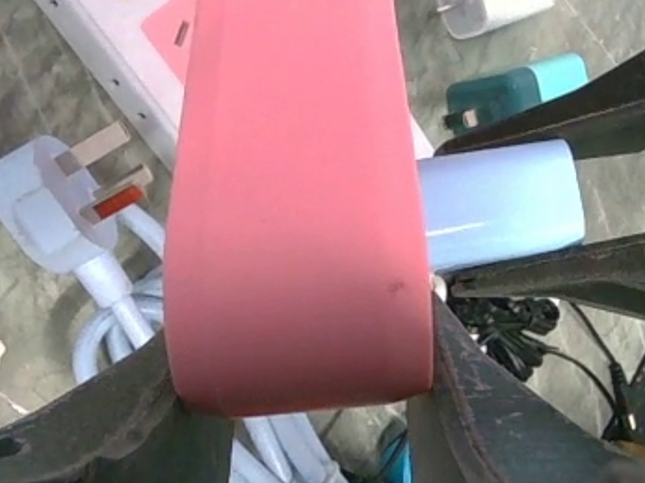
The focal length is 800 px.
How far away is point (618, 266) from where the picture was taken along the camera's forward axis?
181 millimetres

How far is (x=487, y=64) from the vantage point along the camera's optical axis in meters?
0.350

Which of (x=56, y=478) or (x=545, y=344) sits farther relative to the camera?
(x=545, y=344)

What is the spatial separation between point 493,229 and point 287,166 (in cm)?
9.6

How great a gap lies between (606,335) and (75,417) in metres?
0.352

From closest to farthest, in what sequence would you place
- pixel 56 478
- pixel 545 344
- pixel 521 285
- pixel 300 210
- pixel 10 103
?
pixel 56 478, pixel 300 210, pixel 521 285, pixel 10 103, pixel 545 344

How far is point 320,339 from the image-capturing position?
8.8cm

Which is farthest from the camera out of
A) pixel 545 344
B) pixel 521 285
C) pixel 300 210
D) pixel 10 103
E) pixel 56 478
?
pixel 545 344

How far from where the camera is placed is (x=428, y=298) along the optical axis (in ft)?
0.298

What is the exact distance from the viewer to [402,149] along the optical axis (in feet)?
0.328

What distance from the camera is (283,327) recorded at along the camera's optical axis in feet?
0.290

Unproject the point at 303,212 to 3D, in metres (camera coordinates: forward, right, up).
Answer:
(0.093, -0.002, 0.003)

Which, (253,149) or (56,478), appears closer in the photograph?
(56,478)

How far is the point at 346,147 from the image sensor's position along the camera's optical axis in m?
0.099

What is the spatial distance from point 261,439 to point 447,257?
0.332 ft

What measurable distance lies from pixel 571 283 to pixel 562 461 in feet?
0.405

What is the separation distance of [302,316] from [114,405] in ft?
0.076

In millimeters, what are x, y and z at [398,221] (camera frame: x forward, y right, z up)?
(93, 9, 2)

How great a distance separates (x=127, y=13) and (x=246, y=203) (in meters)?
0.165

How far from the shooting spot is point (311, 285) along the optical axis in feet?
0.290

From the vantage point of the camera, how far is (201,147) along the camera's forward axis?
0.329ft

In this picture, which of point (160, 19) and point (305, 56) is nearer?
point (305, 56)

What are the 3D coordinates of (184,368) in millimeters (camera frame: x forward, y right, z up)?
(90, -15, -14)
